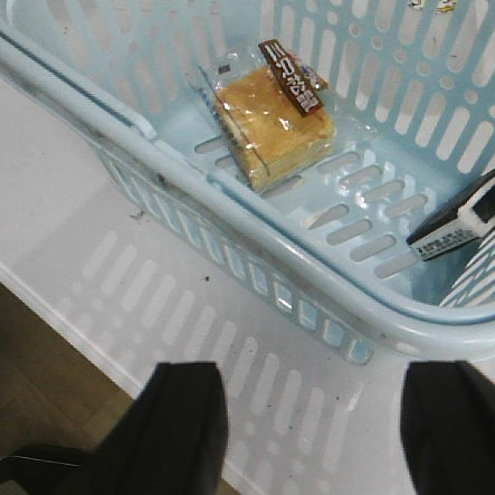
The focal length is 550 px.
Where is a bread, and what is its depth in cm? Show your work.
Location: (275, 142)
Opposite edges: (248, 74), (299, 168)
Size in pixels = √((299 − 248)² + (168 − 74)²) = 107 px
Real size ≈ 7.9 cm
Distance = focal length × real size / size in pixels = 550 × 7.9 / 107 = 40.6 cm
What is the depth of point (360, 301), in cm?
20.1
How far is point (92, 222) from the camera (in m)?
0.419
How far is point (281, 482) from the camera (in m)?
0.349
